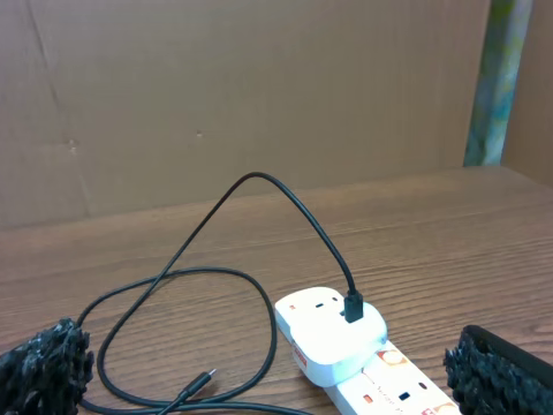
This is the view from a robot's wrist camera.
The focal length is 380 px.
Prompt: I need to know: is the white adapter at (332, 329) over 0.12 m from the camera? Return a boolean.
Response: true

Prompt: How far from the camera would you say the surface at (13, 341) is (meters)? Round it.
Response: Roughly 0.36 m.

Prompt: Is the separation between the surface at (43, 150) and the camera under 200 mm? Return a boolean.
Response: false

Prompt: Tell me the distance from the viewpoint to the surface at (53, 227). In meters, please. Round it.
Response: Roughly 0.58 m from the viewpoint.

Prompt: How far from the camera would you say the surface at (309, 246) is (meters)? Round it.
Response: Maybe 0.49 m.

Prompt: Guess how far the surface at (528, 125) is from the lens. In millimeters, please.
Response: It's roughly 646 mm from the lens.

